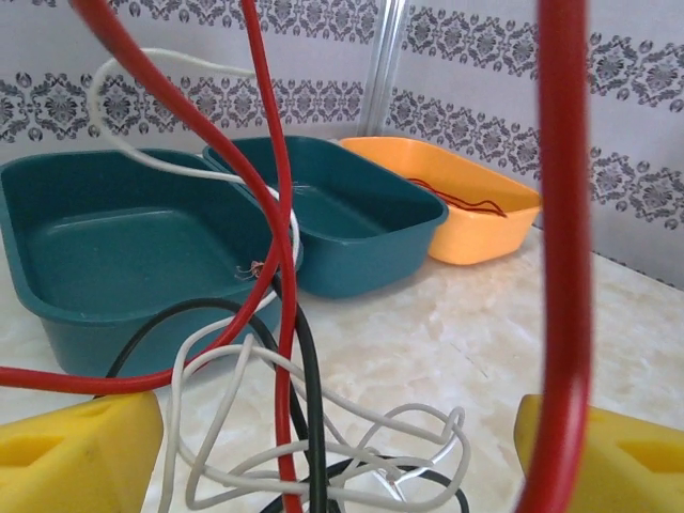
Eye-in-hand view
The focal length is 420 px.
Of right or left, which half of the picture contains the part of the teal tray at (114, 239)?
A. right
B. left
-> B
A crop window starts centred on the image; to move it farther from the teal tray at (114, 239), should it slide left or right?
A. left
B. right
-> B
